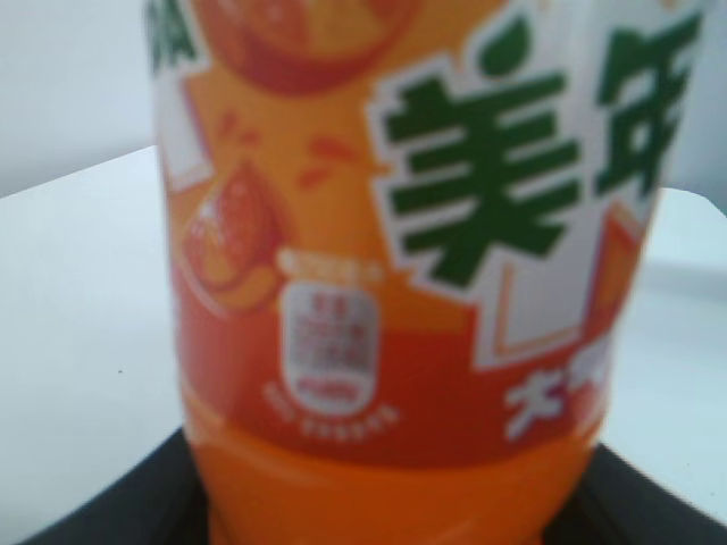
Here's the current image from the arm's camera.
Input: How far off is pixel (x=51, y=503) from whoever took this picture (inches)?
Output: 6.5
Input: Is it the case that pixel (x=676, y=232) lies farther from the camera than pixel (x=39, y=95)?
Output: no
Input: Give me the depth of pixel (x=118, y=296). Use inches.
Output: 10.9
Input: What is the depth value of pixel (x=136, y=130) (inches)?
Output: 25.4
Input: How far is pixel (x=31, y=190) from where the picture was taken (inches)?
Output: 15.8
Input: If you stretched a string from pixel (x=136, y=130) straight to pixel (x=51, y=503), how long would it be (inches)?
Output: 21.7
